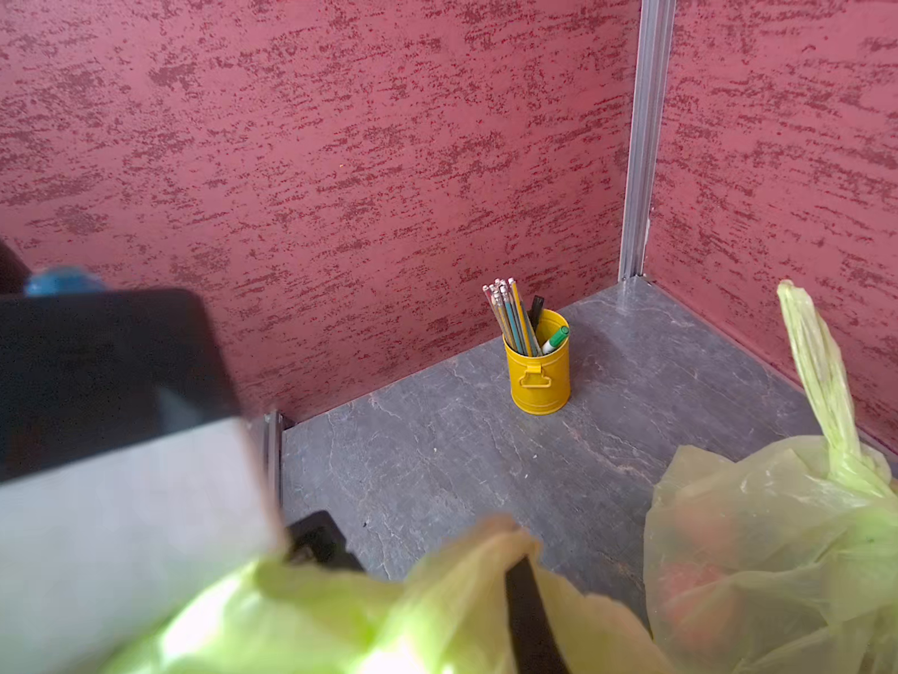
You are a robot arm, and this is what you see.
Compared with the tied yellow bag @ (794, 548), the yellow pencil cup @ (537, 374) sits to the left in the photo.
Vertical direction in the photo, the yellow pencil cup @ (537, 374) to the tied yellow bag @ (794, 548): down.
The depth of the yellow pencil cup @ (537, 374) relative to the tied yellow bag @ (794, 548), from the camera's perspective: farther.
